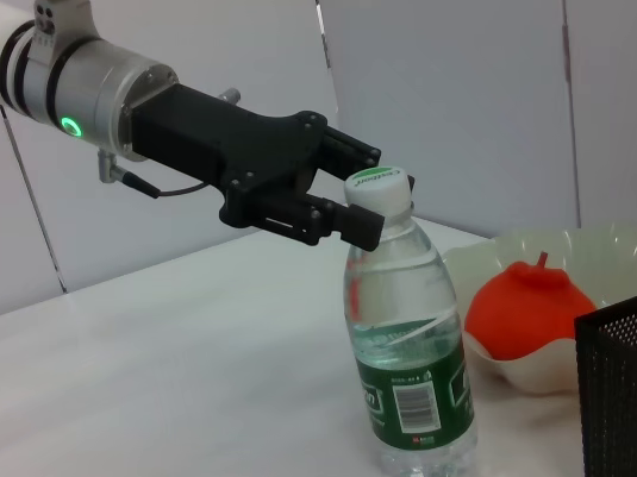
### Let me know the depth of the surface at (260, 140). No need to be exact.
About 37 cm

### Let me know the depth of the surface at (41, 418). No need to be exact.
About 57 cm

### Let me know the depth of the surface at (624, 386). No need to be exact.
About 31 cm

